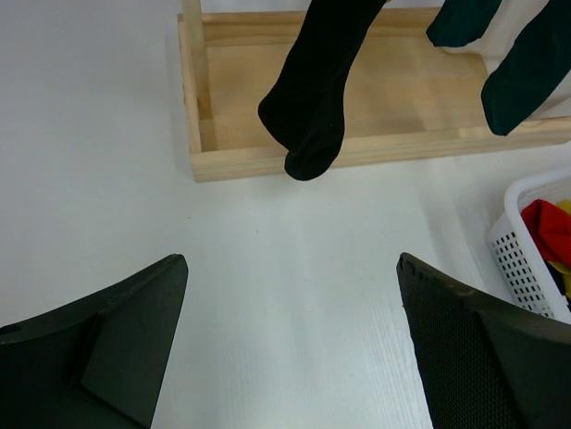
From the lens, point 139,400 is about 4.2 inches away.
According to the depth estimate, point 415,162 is 20.4 inches from the camera.
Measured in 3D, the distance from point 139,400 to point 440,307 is 3.7 inches.
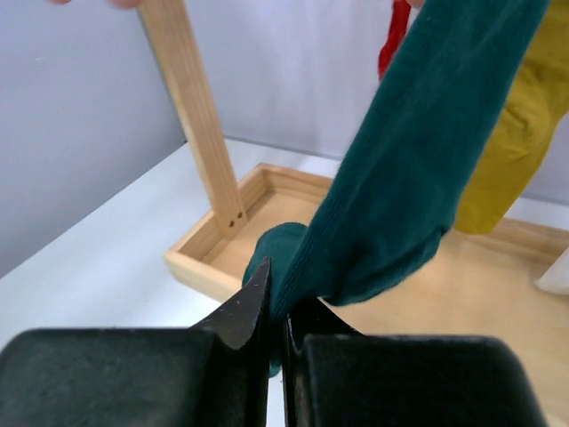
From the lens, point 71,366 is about 1.3 inches away.
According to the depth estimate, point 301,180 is 22.0 inches from the camera.
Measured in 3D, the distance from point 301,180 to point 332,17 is 10.1 inches.
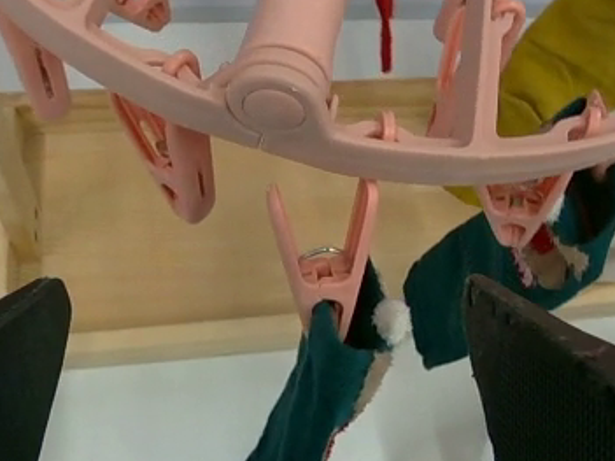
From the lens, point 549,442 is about 4.2 inches away.
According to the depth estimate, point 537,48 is 16.8 inches from the camera.
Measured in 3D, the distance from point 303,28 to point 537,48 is 11.8 inches.
